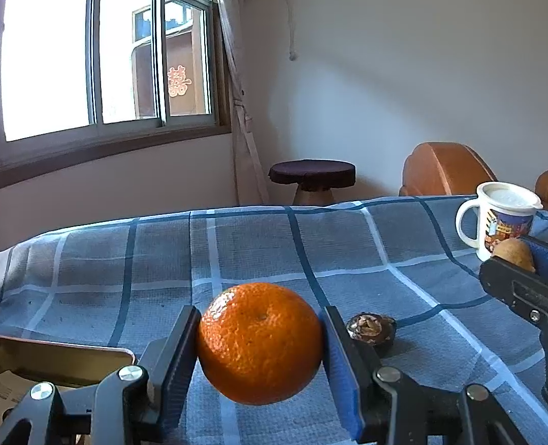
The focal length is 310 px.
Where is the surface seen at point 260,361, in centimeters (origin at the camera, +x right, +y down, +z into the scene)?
(-0.4, 4.3, 9.0)

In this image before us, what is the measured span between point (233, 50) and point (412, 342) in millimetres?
2384

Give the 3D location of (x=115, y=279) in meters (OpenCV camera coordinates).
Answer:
(-0.182, 0.065, 0.322)

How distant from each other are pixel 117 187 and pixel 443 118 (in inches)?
91.56

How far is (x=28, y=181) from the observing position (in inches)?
35.08

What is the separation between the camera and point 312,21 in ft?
7.139

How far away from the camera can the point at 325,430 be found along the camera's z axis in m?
0.163

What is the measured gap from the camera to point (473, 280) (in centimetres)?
32.2

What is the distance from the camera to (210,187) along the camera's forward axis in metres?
2.181

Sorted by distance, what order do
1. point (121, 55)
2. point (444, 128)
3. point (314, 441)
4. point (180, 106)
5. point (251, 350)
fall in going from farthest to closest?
point (444, 128), point (180, 106), point (121, 55), point (314, 441), point (251, 350)

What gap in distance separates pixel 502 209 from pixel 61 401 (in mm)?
431

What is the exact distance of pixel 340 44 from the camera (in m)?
2.188

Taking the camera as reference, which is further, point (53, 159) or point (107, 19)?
point (107, 19)

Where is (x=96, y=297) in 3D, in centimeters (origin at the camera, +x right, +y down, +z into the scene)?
(-19.8, 8.4, 30.2)

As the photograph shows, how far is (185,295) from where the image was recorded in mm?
314

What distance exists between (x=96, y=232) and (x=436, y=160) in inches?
53.57

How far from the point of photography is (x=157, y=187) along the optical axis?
5.415 feet

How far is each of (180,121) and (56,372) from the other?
195.2cm

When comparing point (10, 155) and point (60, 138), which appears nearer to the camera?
point (10, 155)

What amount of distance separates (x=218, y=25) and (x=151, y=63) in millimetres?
783

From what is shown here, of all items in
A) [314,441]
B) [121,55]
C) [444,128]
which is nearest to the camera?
[314,441]

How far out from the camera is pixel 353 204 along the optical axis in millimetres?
435
